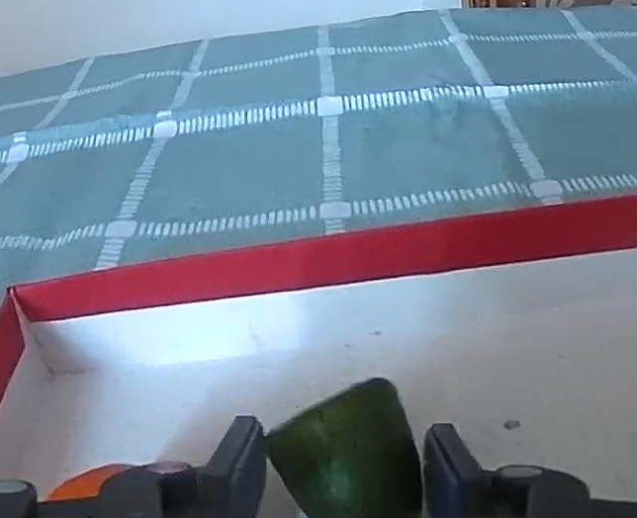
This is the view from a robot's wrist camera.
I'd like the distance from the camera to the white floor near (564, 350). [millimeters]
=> 207 mm or so.
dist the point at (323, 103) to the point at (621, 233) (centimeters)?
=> The distance is about 21.1 cm.
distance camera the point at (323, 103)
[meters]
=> 0.390 m from the camera.
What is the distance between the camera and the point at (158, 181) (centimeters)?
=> Roughly 34.2 cm.
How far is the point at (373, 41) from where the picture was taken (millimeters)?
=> Roughly 481 mm from the viewpoint.
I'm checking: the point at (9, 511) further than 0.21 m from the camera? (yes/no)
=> No
